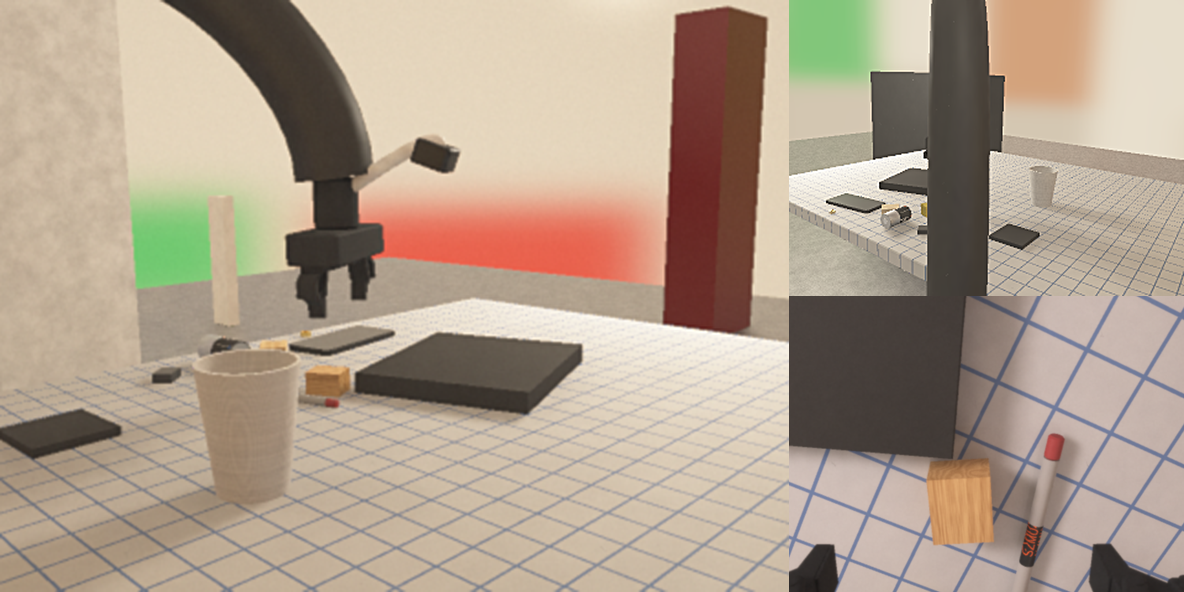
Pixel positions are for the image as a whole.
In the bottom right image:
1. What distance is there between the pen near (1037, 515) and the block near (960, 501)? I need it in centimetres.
Straight line: 4.7 cm.
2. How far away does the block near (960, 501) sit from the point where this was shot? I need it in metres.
Approximately 0.226 m.
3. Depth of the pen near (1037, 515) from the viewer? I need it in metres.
Looks like 0.247 m.
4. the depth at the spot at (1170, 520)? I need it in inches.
Close to 10.3 in.
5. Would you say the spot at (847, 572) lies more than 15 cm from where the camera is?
yes
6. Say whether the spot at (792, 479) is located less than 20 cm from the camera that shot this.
no
